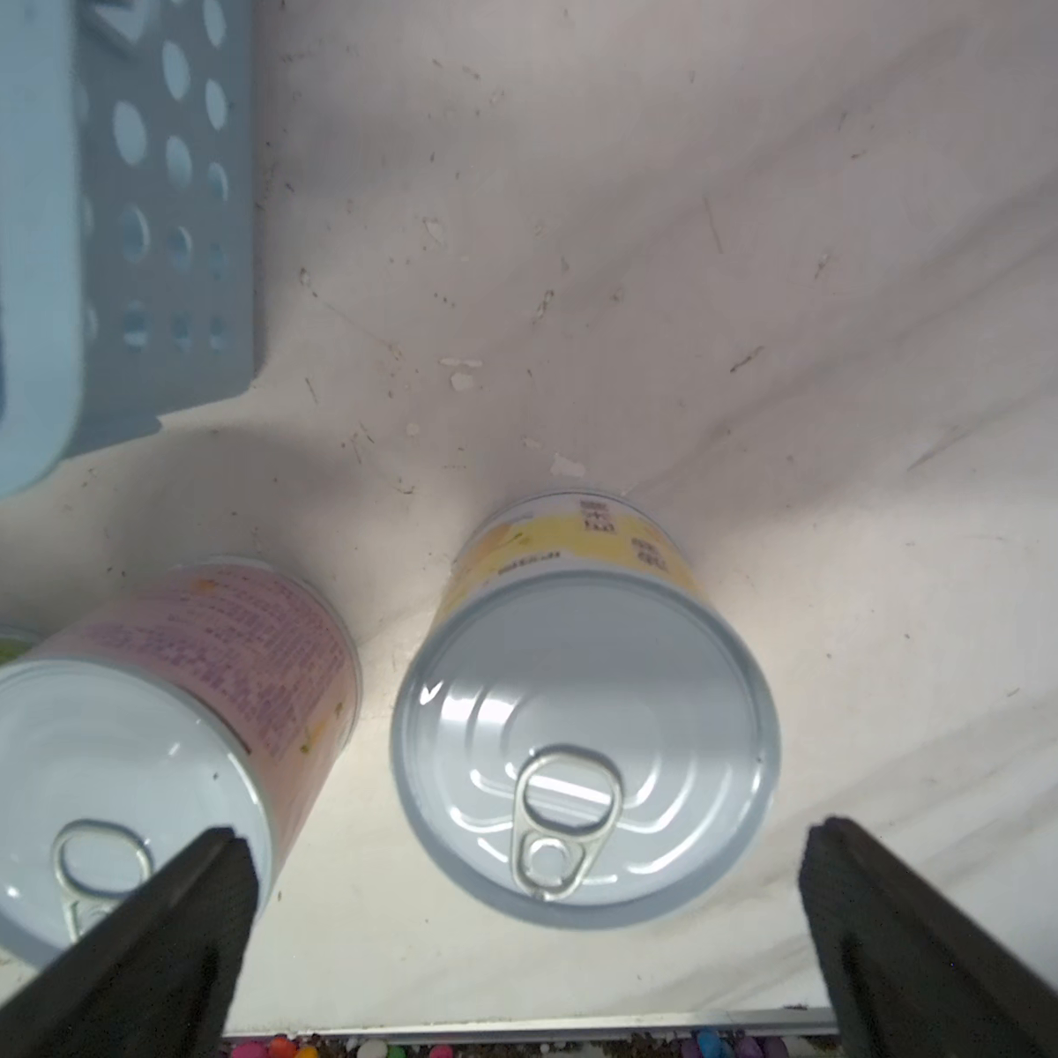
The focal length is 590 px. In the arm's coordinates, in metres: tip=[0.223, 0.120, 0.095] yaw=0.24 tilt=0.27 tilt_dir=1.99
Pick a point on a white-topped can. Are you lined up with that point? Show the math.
White-topped can: pixel (582, 721)
Spot straight below the gripper: (532, 765)
Error right in the image ≈ 0.009 m
Error up in the image ≈ 0.009 m
Image right, in the arm's axes = (cos(yaw), sin(yaw)) = (cos(0.24), sin(0.24)) = (0.971, 0.238)
Image up, in the arm's axes = (-sin(yaw), cos(yaw)) = (-0.238, 0.971)
Move = error right × image right + error up × image up = 0.009 × (0.971, 0.238) + 0.009 × (-0.238, 0.971) = (0.007, 0.011) m
Target = tip + move = (0.223, 0.120) + (0.007, 0.011) = (0.230, 0.131) m
Length of the move = √(0.007² + 0.011²) = 0.013 m
Lined up (within 0.02 m)? 0.013 < 0.02, so yes
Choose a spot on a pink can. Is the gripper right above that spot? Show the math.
Pink can: pixel (171, 721)
Spot straight below the gripper: (532, 765)
Error right in the image ≈ -0.071 m
Error up in the image ≈ 0.009 m
Image right, in the arm's axes = (cos(yaw), sin(yaw)) = (cos(0.24), sin(0.24)) = (0.971, 0.238)
Image up, in the arm's axes = (-sin(yaw), cos(yaw)) = (-0.238, 0.971)
Move = error right × image right + error up × image up = -0.071 × (0.971, 0.238) + 0.009 × (-0.238, 0.971) = (-0.071, -0.008) m
Target = tip + move = (0.223, 0.120) + (-0.071, -0.008) = (0.152, 0.112) m
Length of the move = √((-0.071)² + (-0.008)²) = 0.071 m
Lined up (within 0.02 m)? 0.071 ≥ 0.02, so no
